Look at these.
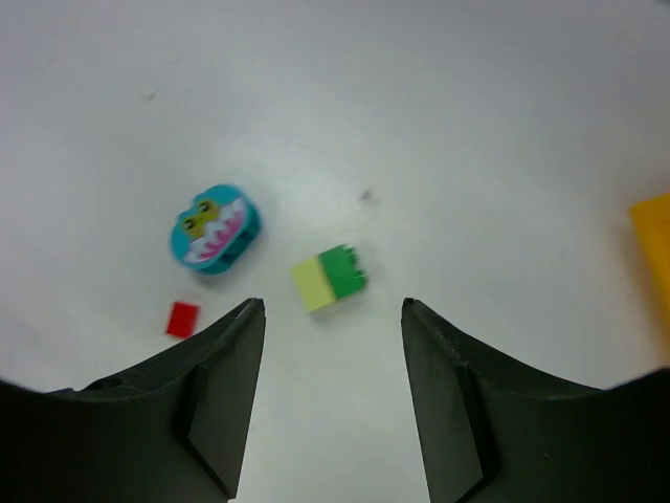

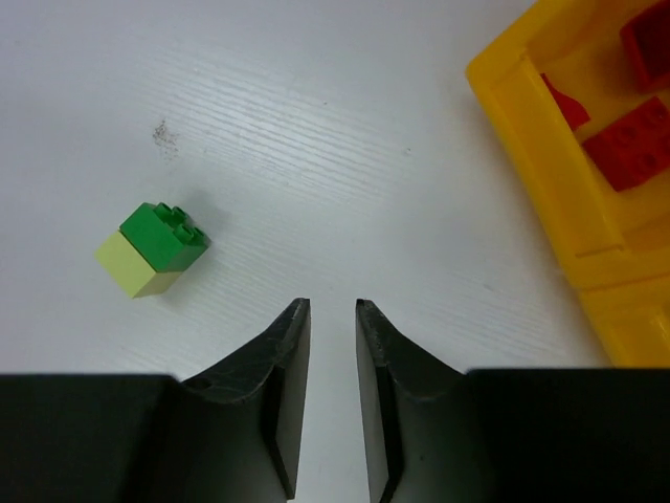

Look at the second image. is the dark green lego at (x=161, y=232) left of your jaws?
yes
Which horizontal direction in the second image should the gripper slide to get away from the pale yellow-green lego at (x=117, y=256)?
right
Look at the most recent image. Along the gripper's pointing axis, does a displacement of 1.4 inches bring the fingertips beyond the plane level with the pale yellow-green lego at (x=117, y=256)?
no
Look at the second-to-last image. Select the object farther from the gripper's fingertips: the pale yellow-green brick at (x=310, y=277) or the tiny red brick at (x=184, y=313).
the tiny red brick
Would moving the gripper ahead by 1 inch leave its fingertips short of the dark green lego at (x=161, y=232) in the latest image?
yes
